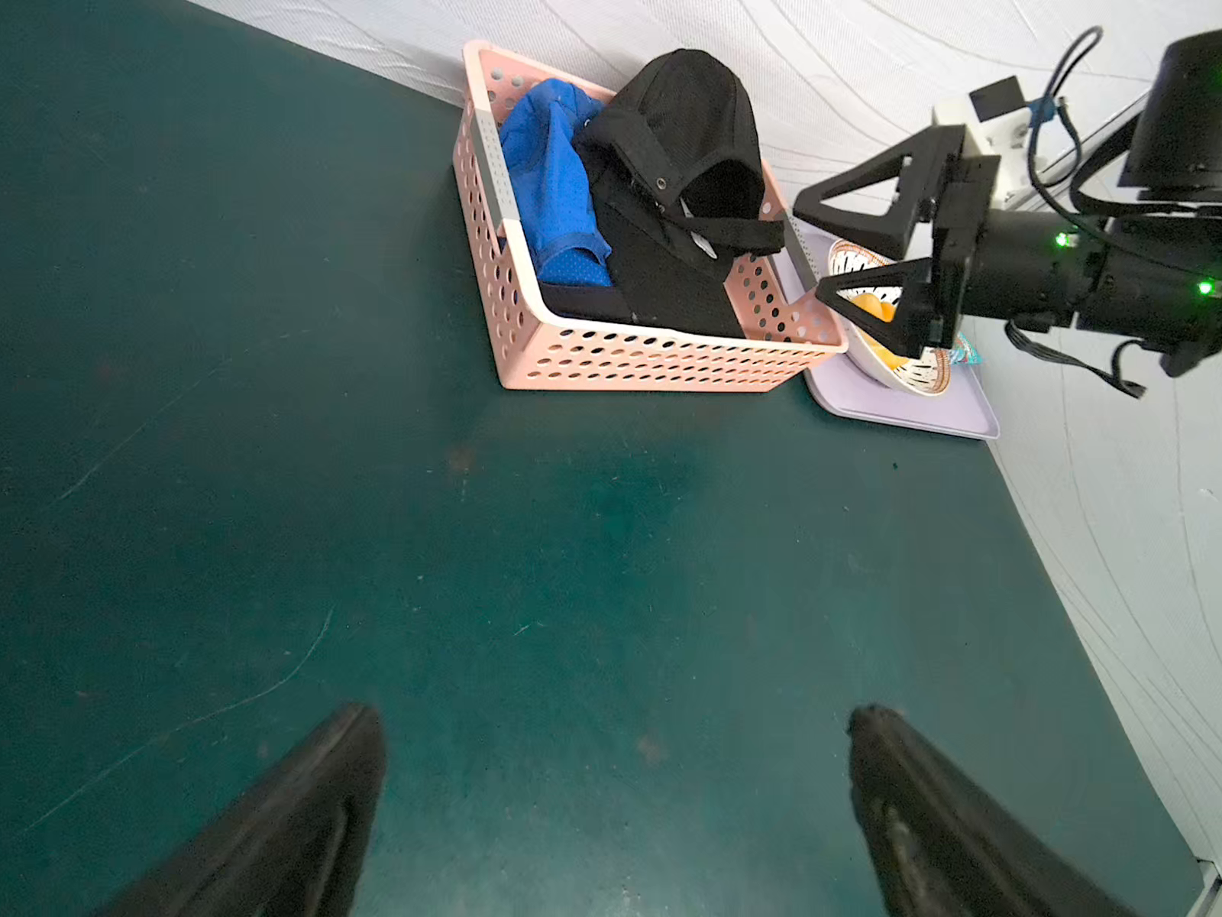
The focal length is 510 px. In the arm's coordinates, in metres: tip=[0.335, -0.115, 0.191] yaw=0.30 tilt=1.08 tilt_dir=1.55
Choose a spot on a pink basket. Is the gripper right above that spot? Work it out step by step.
Pink basket: pixel (554, 351)
Spot straight below the gripper: (412, 750)
Offset right in the picture: about 0.033 m
Offset up in the picture: about 0.188 m
Picture right, in the arm's axes = (cos(yaw), sin(yaw)) = (cos(0.30), sin(0.30)) = (0.955, 0.296)
Picture up, in the arm's axes = (-sin(yaw), cos(yaw)) = (-0.296, 0.955)
Move = offset right * picture right + offset up * picture up = 0.033 * (0.955, 0.296) + 0.188 * (-0.296, 0.955) = (-0.024, 0.189) m
Target = tip + move = (0.335, -0.115) + (-0.024, 0.189) = (0.311, 0.074) m
Length of the move = sqrt((-0.024)^2 + 0.189^2) = 0.191 m
Lined up (within 0.02 m)? 0.191 >= 0.02, so no
